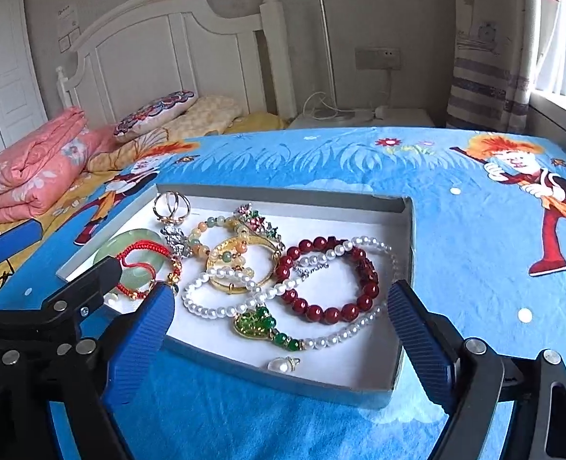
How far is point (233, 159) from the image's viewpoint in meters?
0.442

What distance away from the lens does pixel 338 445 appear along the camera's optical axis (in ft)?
0.411

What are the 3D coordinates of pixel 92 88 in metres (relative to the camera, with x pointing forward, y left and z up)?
(1.340, 1.137, 0.811)

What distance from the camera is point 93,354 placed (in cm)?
6.4

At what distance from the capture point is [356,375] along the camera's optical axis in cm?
15.6

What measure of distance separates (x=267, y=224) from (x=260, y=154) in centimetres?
20.2

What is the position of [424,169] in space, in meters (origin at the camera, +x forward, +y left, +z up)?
(0.336, -0.177, 0.073)

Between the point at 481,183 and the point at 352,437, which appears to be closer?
the point at 352,437

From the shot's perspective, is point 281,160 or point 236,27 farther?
point 236,27

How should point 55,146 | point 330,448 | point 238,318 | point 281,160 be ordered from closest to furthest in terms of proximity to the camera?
1. point 330,448
2. point 238,318
3. point 281,160
4. point 55,146

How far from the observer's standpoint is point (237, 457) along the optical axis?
0.412 feet

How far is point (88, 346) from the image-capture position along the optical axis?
0.066 m

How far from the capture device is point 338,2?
848 millimetres

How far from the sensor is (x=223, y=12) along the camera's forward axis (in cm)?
97.8

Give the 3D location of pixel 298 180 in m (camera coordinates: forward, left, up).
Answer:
(0.358, -0.018, 0.061)

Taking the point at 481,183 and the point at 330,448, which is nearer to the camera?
the point at 330,448

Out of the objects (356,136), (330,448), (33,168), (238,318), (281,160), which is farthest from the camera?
(33,168)

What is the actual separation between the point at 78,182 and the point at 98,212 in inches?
33.59

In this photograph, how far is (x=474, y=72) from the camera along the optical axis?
622 millimetres

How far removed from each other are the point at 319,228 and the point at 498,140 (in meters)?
0.372

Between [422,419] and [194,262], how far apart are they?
0.219 m

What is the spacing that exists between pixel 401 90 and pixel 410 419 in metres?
1.147

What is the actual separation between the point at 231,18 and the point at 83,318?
123.1cm
